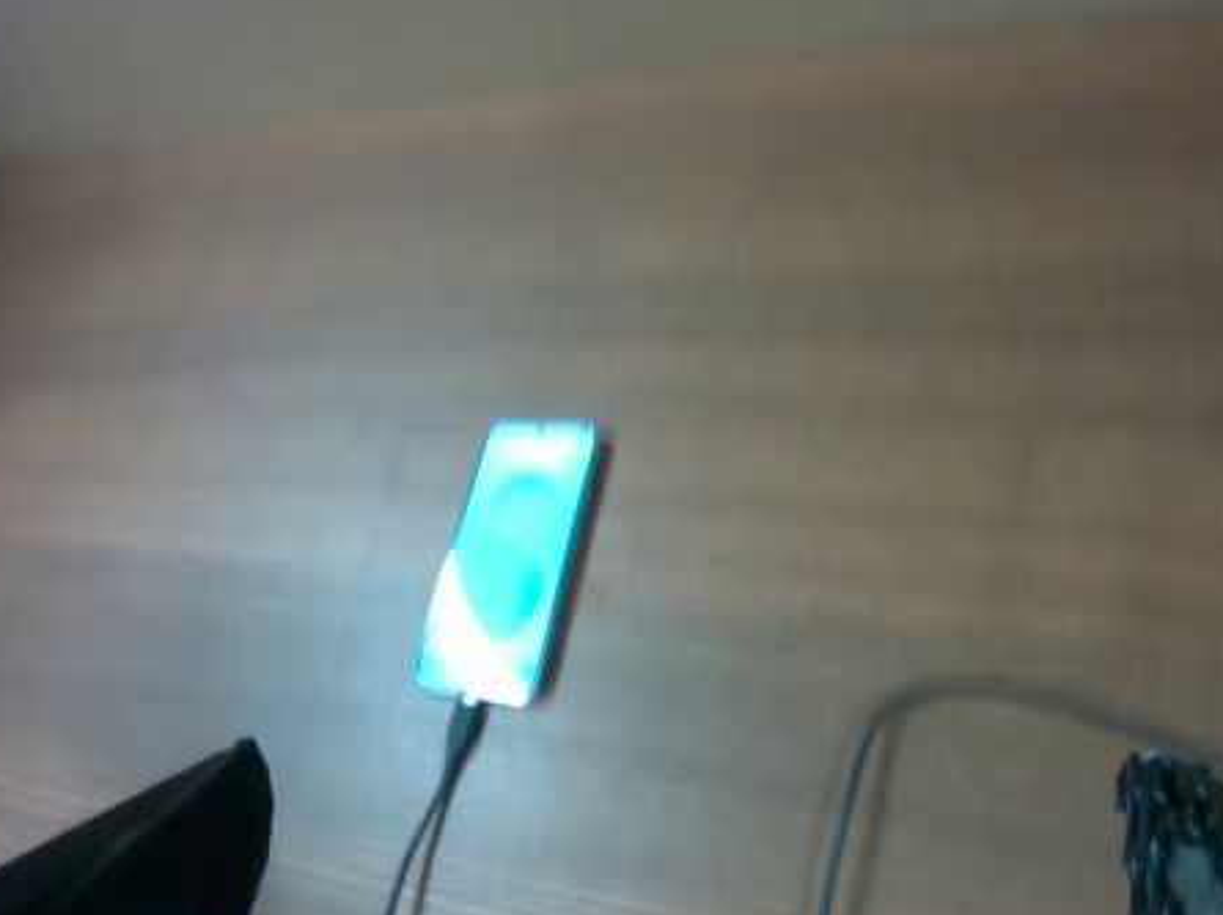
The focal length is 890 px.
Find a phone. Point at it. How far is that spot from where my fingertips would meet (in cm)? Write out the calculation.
Where the fingertips would meet: at (698, 797), depth ~ 9.5 cm
Phone: at (504, 581), depth ~ 44.4 cm
Ahead = object depth - fingertip depth = 44.4 - 9.5 = 34.9 cm
Right of the fingertips ~ -9.7 cm
Down from the fingertips ~ 2.0 cm
Total distance = sqrt(ahead**2 + right**2 + down**2) = sqrt(34.9**2 + (-9.7)**2 + 2.0**2) = 36.3 cm
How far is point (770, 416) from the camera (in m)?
0.46
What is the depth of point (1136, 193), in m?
0.47
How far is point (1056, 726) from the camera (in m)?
0.35
